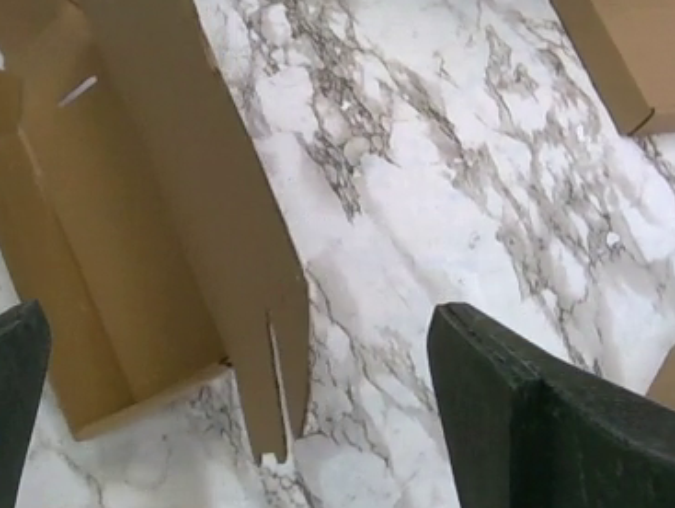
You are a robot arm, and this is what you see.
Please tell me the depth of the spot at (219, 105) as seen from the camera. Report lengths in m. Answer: Around 0.20 metres.
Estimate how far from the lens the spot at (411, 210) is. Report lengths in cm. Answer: Approximately 48 centimetres.
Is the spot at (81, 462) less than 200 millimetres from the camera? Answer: No
